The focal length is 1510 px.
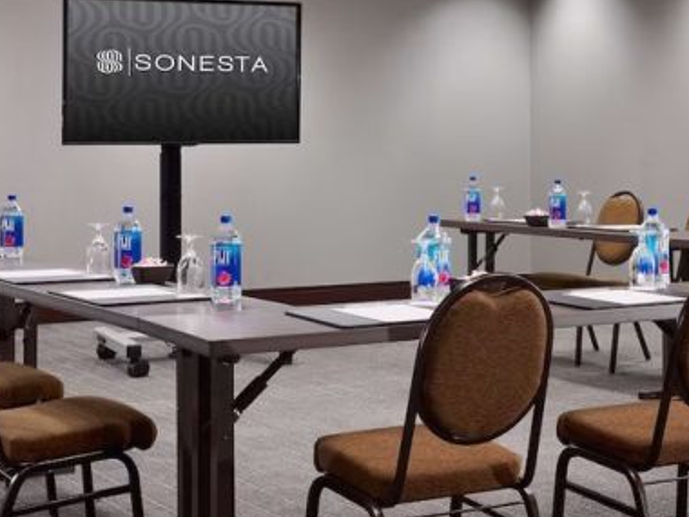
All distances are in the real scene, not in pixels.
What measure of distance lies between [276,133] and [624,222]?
187 centimetres

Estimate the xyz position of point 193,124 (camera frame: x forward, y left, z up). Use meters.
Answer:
(7.58, 0.75, 0.67)

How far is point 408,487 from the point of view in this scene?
326 centimetres

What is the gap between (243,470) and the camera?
5.32m

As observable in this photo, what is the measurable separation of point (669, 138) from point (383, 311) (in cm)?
617

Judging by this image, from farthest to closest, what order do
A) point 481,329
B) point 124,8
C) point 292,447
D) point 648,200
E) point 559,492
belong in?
1. point 648,200
2. point 124,8
3. point 292,447
4. point 559,492
5. point 481,329

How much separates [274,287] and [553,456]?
4.88 m

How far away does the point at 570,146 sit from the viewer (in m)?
10.5

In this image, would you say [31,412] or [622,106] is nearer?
[31,412]

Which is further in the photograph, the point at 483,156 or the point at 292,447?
the point at 483,156

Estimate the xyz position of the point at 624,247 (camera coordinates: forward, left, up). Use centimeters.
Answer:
(766, -143, 6)

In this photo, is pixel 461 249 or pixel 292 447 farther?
pixel 461 249

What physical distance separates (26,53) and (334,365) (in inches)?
120

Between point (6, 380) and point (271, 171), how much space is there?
574 cm

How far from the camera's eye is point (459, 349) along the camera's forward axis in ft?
10.5

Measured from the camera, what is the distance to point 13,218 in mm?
5906

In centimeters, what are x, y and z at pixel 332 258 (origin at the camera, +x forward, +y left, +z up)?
(1035, 8, 0)

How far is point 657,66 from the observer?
9687 millimetres

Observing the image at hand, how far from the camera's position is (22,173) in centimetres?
939

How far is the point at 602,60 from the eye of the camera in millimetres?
10149

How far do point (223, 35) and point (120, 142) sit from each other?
0.75 meters

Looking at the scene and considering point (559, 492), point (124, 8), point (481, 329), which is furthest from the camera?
point (124, 8)

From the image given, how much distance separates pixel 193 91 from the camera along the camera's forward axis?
744 centimetres
